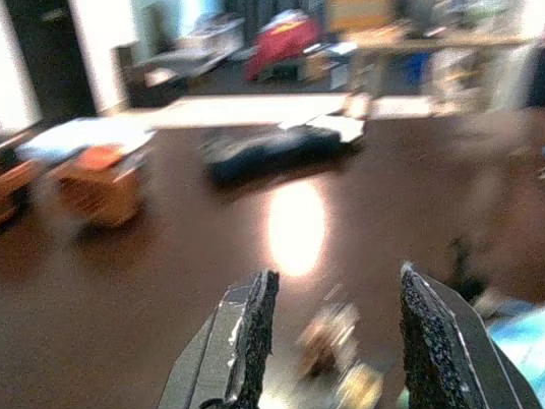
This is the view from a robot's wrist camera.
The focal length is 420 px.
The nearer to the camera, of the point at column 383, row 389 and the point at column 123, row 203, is the point at column 383, row 389.
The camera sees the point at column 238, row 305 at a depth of 9.1 cm.
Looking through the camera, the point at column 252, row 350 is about 8.3 cm away.
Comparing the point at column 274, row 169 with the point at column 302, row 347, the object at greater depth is the point at column 274, row 169.
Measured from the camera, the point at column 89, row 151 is 42.6 cm away.
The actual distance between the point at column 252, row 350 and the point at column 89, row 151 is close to 39.9 cm.
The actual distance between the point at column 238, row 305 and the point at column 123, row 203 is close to 34.0 cm.
